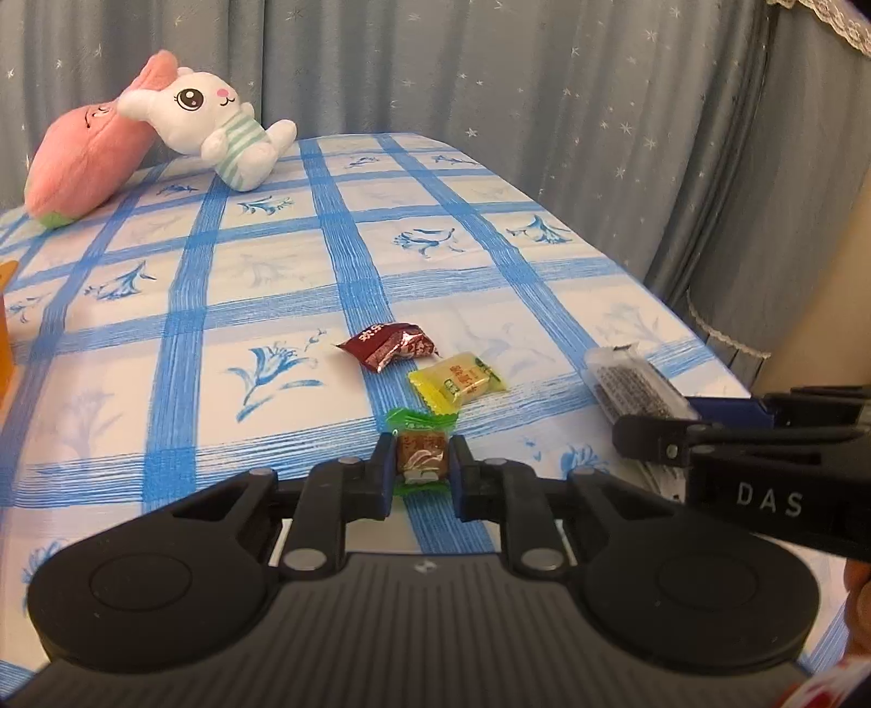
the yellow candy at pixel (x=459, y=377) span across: 25 mm
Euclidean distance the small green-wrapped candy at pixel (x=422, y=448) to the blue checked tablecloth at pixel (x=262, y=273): 192 mm
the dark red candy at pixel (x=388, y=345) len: 40 mm
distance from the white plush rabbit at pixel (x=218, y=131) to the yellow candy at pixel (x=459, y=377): 340 mm
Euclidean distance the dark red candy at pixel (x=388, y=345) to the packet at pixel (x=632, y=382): 123 mm
